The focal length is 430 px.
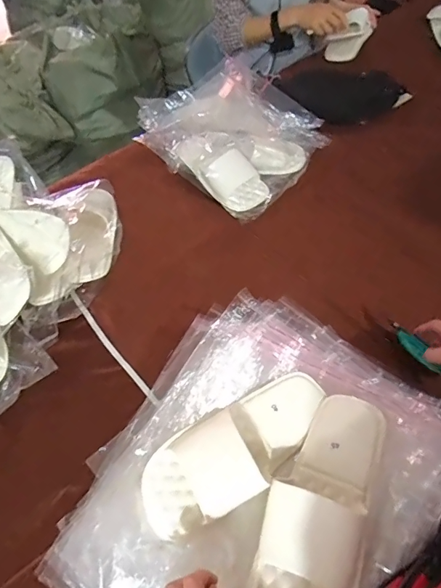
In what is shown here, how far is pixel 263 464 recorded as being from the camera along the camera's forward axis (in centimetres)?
53.5

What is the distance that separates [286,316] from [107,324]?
29.7 centimetres

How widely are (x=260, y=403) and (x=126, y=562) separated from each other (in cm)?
24.1

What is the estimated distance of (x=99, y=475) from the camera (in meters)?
0.546

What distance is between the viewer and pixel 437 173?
2.894ft

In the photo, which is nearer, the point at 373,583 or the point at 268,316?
the point at 373,583

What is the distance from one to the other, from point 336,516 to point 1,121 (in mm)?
1751

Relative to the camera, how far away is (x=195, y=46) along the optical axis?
131.3 centimetres

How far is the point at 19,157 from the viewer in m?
0.735

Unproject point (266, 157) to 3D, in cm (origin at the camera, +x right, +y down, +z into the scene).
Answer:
(9.4, -27.5, 85.8)

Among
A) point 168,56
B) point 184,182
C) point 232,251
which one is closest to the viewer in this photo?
point 232,251

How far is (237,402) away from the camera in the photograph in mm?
577

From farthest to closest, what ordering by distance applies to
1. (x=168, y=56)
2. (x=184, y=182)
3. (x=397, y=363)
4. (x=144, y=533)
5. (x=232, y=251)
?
(x=168, y=56), (x=184, y=182), (x=232, y=251), (x=397, y=363), (x=144, y=533)

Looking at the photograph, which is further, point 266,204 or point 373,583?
point 266,204

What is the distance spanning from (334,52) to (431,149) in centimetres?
44.8

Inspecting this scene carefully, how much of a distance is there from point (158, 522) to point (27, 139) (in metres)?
1.647

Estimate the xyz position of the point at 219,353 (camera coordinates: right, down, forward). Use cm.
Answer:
(-0.1, 8.5, 60.6)

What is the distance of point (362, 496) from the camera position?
1.640 feet

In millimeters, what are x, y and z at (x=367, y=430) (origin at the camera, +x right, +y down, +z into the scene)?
(187, 175, 543)

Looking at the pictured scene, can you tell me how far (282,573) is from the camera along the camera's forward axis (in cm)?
46.6

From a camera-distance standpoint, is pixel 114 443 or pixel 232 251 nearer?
pixel 114 443

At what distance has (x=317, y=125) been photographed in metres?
0.900

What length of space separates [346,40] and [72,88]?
1.054m
